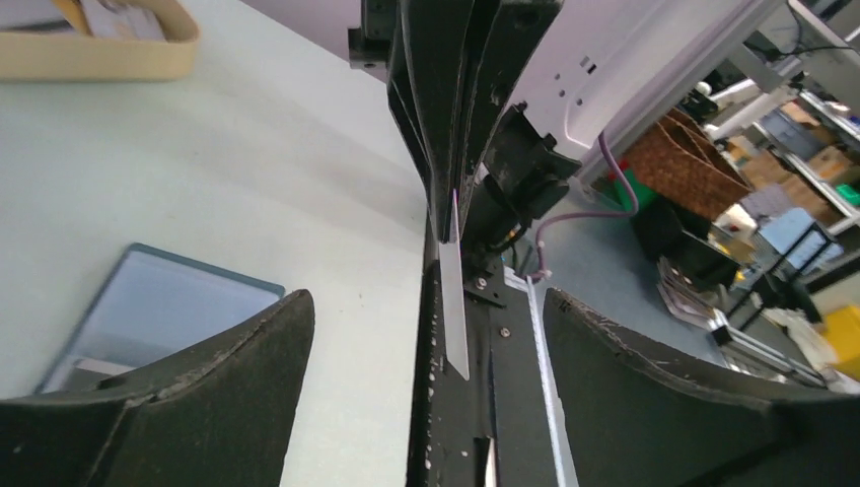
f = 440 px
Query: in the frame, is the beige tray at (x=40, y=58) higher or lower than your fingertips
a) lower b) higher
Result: b)
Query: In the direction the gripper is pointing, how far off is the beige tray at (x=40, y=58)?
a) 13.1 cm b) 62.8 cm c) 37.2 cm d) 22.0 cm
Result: d)
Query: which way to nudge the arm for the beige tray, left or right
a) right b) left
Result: b)
